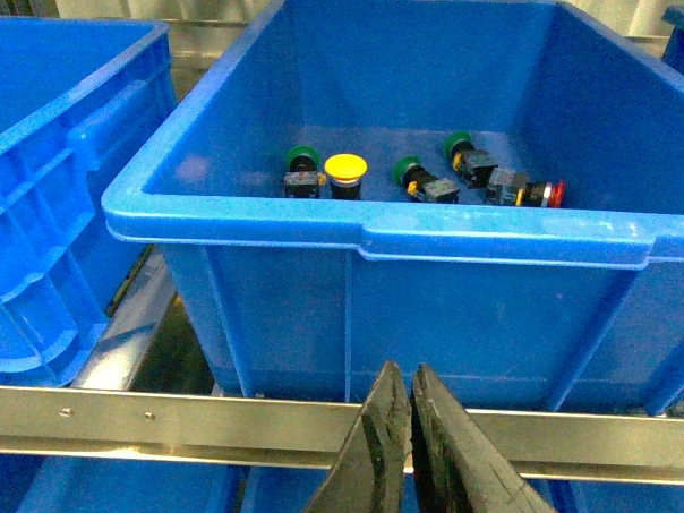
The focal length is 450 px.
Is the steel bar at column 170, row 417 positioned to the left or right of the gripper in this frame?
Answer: Hmm, left.
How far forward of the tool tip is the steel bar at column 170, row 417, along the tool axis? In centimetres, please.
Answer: Something like 12.9 cm.
